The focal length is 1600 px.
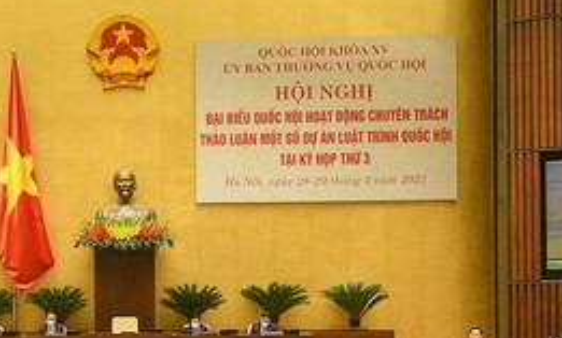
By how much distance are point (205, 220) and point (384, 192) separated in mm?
2392

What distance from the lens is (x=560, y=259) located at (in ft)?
64.1

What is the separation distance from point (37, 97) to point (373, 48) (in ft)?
15.0

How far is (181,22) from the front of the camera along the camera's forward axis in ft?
70.6

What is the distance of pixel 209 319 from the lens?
21.2 m

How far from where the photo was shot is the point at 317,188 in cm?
2124

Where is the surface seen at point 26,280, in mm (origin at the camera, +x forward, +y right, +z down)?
(20725, -3304, 1463)

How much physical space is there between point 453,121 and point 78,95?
501cm

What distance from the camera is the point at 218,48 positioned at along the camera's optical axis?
2143cm

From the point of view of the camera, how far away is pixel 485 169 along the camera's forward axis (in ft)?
69.7

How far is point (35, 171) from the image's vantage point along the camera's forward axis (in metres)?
21.4

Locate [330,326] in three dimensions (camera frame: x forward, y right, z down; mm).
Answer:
(21138, 639, 2050)

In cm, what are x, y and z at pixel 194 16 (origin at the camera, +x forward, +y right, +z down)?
(2153, -116, -206)

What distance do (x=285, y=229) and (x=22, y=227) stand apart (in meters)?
3.47

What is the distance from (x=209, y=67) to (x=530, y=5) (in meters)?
4.34

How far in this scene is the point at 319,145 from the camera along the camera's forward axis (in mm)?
21221

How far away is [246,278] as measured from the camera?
21.3 m

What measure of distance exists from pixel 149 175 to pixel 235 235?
1415mm
